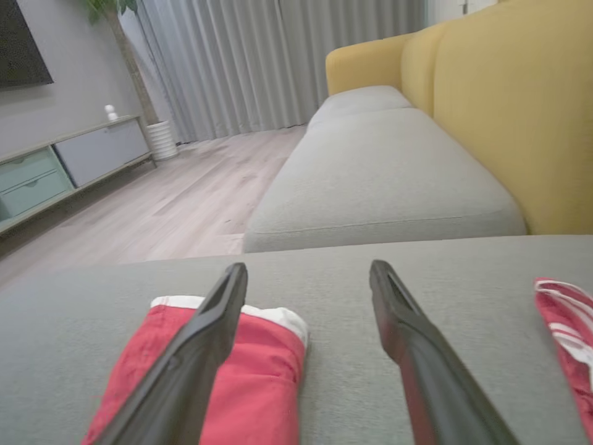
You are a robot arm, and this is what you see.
Question: I want to know how far the surface at (x=524, y=311) is from the camera. Reply in plain English.
Answer: The camera is 0.269 meters from the surface at (x=524, y=311).

Question: Tell me if the surface at (x=261, y=86) is beyond 9 meters from the camera. Reply YES or NO.
Answer: NO

Question: what depth is the surface at (x=385, y=401) at
Reply in plain English.
Answer: The surface at (x=385, y=401) sits about 0.218 meters away.

